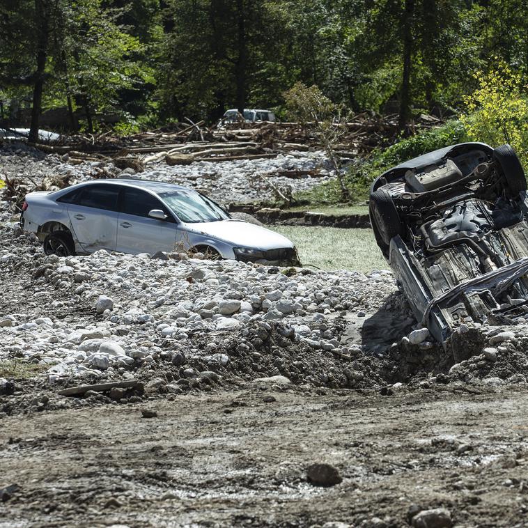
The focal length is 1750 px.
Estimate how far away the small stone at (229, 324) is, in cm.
1909.4
